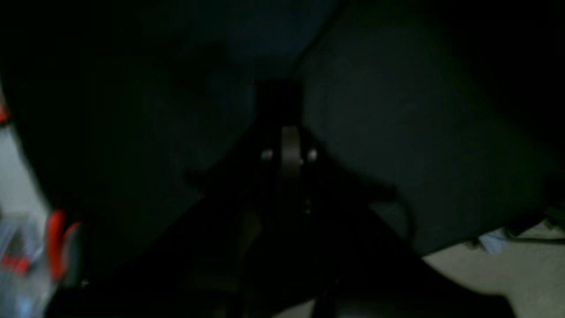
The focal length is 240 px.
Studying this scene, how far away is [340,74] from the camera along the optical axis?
0.610 ft

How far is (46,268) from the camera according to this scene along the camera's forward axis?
0.297 metres

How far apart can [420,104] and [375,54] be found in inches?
1.94

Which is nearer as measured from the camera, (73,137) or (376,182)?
(376,182)

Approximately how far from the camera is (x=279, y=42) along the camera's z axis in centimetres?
19.6

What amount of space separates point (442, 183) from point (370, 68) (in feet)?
0.333

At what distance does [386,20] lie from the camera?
0.171 metres

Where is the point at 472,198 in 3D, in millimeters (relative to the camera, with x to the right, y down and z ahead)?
(135, 27, 174)

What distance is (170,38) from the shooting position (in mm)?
227

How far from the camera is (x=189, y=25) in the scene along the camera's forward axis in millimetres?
219

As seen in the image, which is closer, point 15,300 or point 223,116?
point 223,116

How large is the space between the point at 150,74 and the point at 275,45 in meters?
0.134

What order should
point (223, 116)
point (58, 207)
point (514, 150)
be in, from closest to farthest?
point (514, 150) → point (223, 116) → point (58, 207)

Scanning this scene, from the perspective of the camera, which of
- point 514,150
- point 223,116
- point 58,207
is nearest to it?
point 514,150

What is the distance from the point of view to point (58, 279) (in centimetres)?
29.2

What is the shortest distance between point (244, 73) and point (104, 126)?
181 mm

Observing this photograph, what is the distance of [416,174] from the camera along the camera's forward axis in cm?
18.2

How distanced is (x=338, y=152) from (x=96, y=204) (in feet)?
0.951

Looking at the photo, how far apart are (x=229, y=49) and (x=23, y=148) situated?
0.332 m

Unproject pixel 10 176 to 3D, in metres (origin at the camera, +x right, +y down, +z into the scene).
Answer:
(-0.389, 0.020, 0.329)

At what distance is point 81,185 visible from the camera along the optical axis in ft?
0.943

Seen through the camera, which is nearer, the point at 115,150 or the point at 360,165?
the point at 360,165

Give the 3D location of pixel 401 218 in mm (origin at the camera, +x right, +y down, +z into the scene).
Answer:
(90, 45, 189)
